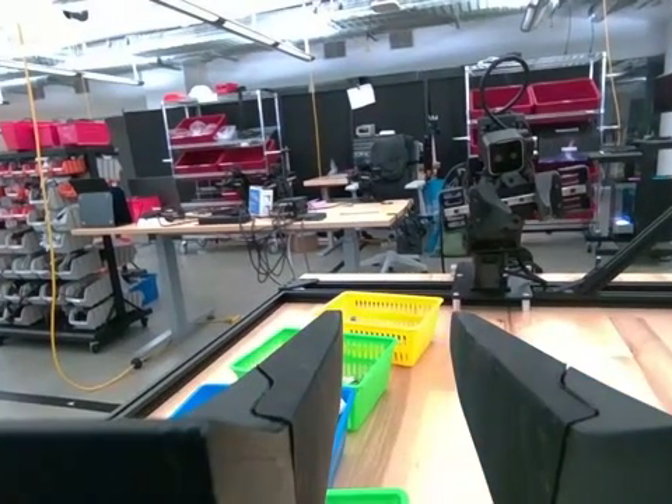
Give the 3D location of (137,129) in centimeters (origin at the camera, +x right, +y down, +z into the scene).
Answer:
(-214.5, -133.0, 501.9)

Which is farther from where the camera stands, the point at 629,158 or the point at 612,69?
the point at 612,69

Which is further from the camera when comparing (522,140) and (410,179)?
(410,179)

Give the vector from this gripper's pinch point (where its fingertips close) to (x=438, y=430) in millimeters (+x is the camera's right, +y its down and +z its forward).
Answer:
(82, 149, 314)

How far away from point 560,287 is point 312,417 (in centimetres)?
72.9

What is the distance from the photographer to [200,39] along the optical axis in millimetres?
4792

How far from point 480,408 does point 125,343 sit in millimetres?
3166

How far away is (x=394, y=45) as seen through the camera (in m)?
4.75

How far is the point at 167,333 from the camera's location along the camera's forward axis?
285.5cm

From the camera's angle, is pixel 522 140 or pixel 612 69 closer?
pixel 522 140

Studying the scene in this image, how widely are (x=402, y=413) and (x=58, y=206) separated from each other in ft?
9.09

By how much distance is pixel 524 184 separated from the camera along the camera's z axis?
0.56 metres

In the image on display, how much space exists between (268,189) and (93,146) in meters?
1.21

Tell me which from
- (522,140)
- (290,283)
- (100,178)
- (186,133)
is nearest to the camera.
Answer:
(522,140)

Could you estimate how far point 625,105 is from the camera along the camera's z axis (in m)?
3.87

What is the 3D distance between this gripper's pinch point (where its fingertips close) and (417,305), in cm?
52.6

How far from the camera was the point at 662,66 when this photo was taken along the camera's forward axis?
12.699 ft

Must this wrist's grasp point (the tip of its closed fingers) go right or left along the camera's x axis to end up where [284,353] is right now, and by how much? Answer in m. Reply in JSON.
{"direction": "left", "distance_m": 0.025}

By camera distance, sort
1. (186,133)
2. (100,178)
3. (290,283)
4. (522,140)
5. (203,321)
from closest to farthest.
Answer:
(522,140), (290,283), (100,178), (203,321), (186,133)

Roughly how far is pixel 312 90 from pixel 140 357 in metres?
3.30

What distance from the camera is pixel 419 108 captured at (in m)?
4.52

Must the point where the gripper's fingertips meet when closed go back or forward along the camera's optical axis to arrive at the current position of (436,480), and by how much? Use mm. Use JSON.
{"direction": "forward", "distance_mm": 251}

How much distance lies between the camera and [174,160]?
493.7 centimetres

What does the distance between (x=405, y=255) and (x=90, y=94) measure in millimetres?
4359

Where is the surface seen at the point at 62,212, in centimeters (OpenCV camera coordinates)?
(-154.7, -22.6, 262.8)

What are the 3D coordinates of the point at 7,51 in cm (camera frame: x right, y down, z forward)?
(-300.4, -184.2, 428.4)

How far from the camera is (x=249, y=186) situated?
2.53 m
